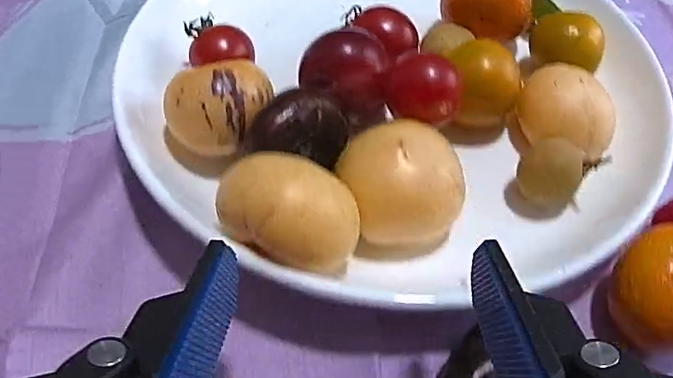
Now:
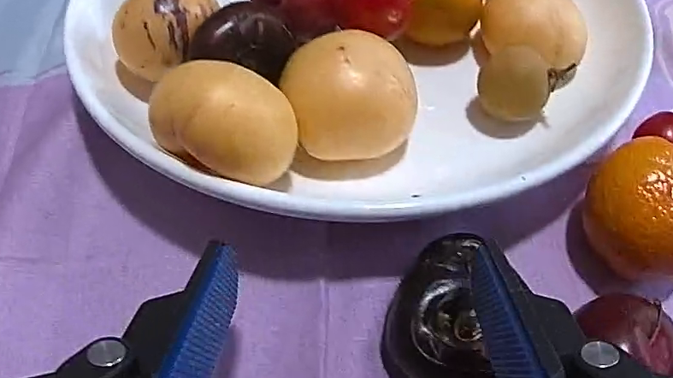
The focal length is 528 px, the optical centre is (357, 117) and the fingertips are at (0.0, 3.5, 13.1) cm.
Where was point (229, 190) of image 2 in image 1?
[295, 279]
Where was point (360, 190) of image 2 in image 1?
[412, 275]
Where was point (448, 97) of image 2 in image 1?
[487, 179]
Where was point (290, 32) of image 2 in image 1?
[343, 117]
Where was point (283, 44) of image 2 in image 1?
[338, 130]
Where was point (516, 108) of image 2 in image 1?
[551, 194]
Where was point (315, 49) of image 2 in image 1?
[372, 140]
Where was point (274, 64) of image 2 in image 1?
[330, 150]
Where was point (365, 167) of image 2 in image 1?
[413, 249]
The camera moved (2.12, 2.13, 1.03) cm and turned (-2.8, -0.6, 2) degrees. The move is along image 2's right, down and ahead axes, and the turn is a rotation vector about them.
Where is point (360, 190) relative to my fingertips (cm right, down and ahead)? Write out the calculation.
In image 1: (412, 275)
Lens distortion: small
Corrected for the turn = (412, 275) rotated by (2.8, 0.6, -2) degrees = (422, 245)
Parallax in x = 422 - 360 = 62 px
Pixels from centre = 422 - 357 = 65 px
Depth = (focal length * move right - pixels from centre * move ahead) / parallax = (528 * 2.12 - 65 * 1.03) / 62 = (1119.36 - 66.95) / 62 = 1052.41 / 62 = 17.0 cm
Right of the camera = (x - centre x) * depth / focal length = (360 - 357) * 17.0 / 528 = 0.1 cm
Down from the camera = (y - centre y) * depth / focal length = (190 - 117) * 17.0 / 528 = 2.4 cm
Offset = (right, down, depth) - fingertips = (0.1, 2.4, 17.0) - (0.0, 3.5, 13.1) = (0.1, -1.1, 3.9) cm
Between the fingers? no
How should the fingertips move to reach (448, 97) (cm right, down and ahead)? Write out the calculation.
In image 1: (487, 179)
Lens distortion: small
Corrected for the turn = (487, 179) rotated by (2.8, 0.6, -2) degrees = (494, 148)
Parallax in y = 148 - 97 = 51 px
Pixels from centre = 148 - 117 = 31 px
Depth = (focal length * move down - pixels from centre * move ahead) / parallax = (528 * 2.13 - 31 * 1.03) / 51 = (1124.64 - 31.93) / 51 = 1092.71 / 51 = 21.4 cm
Right of the camera = (x - centre x) * depth / focal length = (448 - 357) * 21.4 / 528 = 3.7 cm
Down from the camera = (y - centre y) * depth / focal length = (97 - 117) * 21.4 / 528 = -0.8 cm
Offset = (right, down, depth) - fingertips = (3.7, -0.8, 21.4) - (0.0, 3.5, 13.1) = (3.7, -4.3, 8.3) cm
Between the fingers? no
